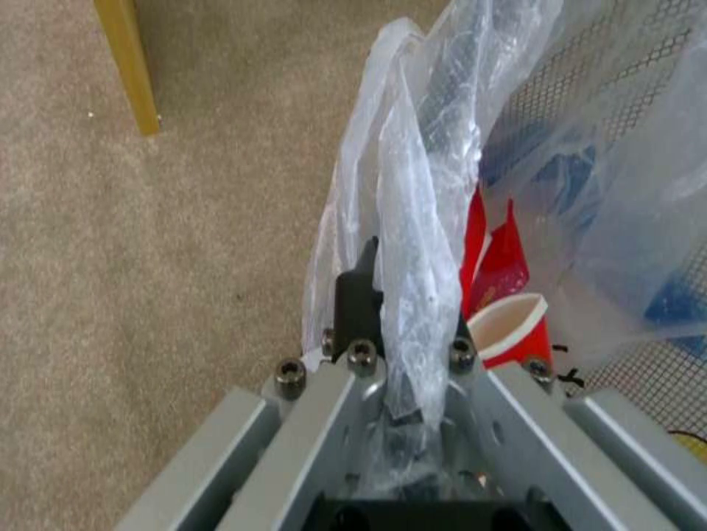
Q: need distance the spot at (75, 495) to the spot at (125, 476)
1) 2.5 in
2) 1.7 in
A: 2
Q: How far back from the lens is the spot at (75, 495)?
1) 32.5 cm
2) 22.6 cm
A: 1
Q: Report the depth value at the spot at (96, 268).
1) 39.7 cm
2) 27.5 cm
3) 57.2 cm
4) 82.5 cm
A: 1
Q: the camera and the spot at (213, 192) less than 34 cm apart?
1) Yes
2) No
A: 2
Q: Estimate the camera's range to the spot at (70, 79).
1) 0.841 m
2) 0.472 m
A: 2
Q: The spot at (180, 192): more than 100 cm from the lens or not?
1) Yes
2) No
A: 2
